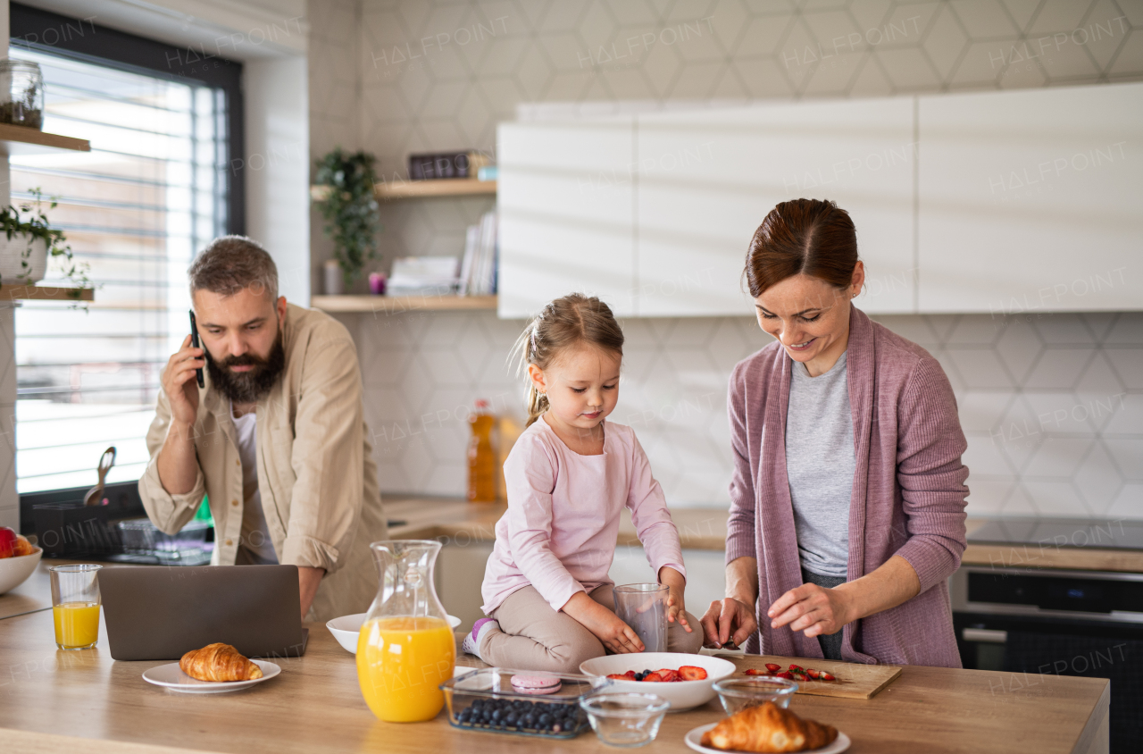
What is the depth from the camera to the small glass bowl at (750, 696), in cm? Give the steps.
Edge pixels: (719, 698), (798, 687)
Physical span parallel to the image plane ≈ 9.5 cm
Span in pixels = √((798 - 719)² + (698 - 687)²) = 80 px
Focal length ≈ 1040 px
Depth = focal length · physical span / span in pixels = 1040 · 9.5 / 80 = 123.5 cm
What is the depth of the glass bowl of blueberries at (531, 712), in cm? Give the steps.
Edge pixels: (445, 682), (593, 694)
Physical span parallel to the image plane ≈ 18.0 cm
Span in pixels = √((593 - 445)² + (694 - 682)²) = 148 px
Depth = focal length · physical span / span in pixels = 1040 · 18.0 / 148 = 126.5 cm
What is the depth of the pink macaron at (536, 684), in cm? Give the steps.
Edge pixels: (510, 683), (561, 686)
Physical span parallel to the image plane ≈ 6.4 cm
Span in pixels = √((561 - 510)² + (686 - 683)²) = 51 px
Depth = focal length · physical span / span in pixels = 1040 · 6.4 / 51 = 130.5 cm
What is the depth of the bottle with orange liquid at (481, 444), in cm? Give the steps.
Edge pixels: (481, 399), (481, 501)
Physical span parallel to the image plane ≈ 38.0 cm
Span in pixels = 501 - 399 = 102 px
Depth = focal length · physical span / span in pixels = 1040 · 38.0 / 102 = 387.5 cm
